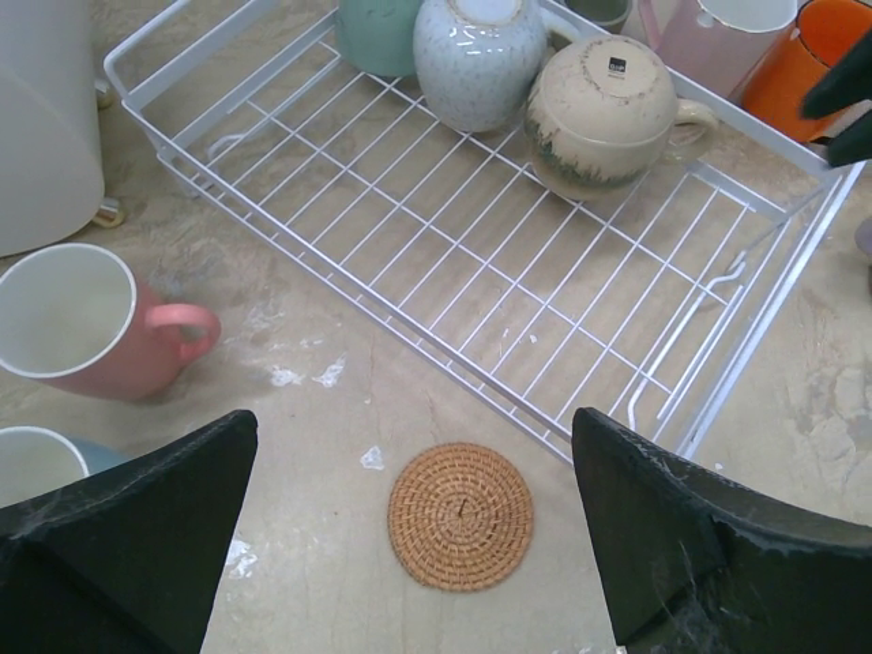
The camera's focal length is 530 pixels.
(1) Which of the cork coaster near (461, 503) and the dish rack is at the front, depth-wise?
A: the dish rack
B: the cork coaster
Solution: B
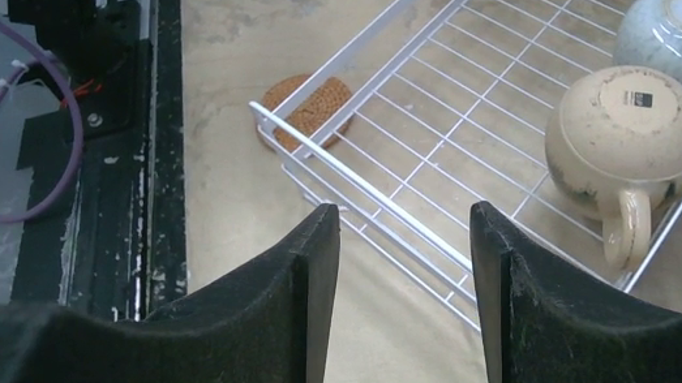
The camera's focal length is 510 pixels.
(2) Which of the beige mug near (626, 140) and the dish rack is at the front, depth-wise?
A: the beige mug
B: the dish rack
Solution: A
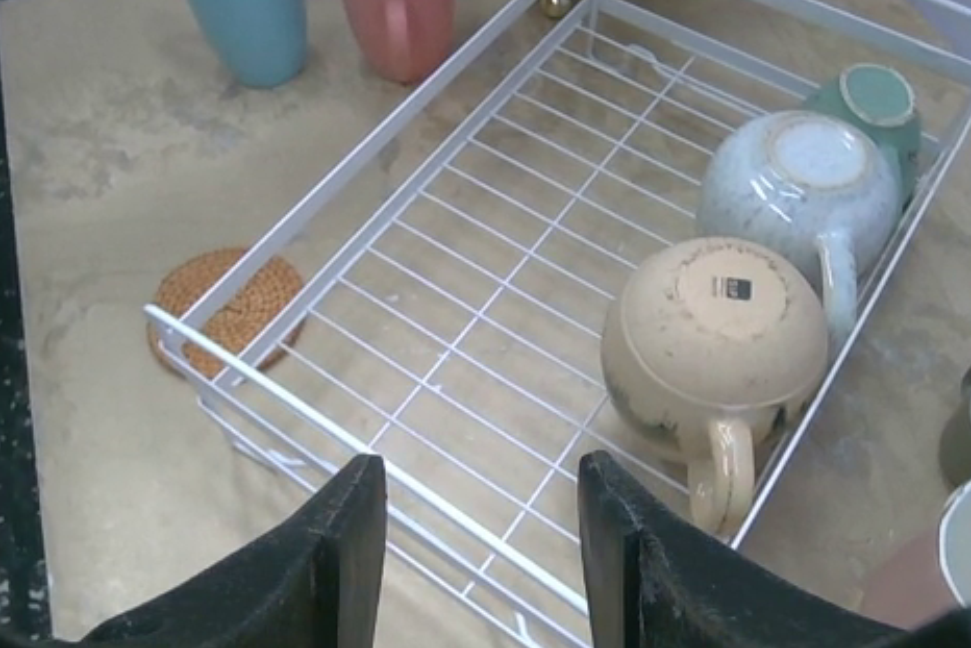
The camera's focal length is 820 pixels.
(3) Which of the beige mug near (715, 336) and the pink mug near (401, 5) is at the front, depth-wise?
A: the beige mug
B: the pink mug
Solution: A
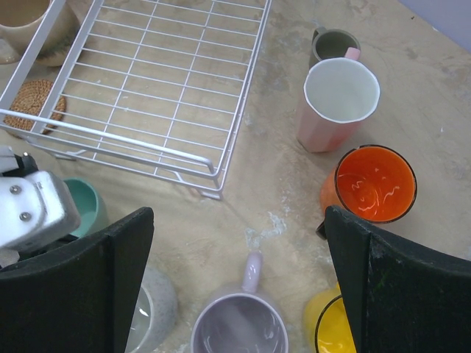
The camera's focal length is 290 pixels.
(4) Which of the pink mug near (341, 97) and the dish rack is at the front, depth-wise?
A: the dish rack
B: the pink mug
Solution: B
